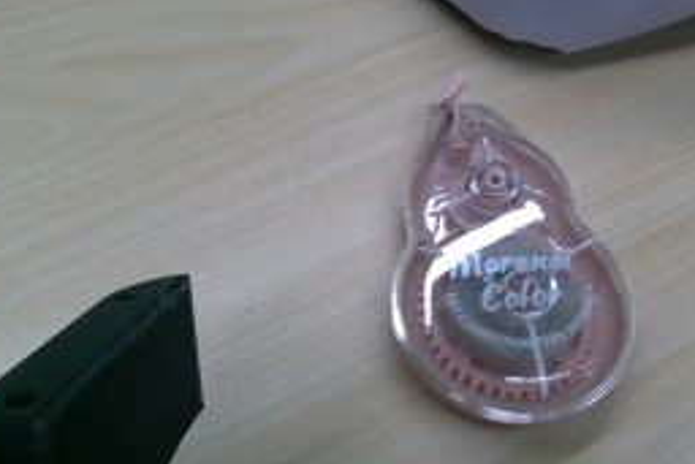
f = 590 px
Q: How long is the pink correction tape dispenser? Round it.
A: 7 cm, roughly.
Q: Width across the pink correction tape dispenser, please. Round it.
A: Maybe 5 cm.
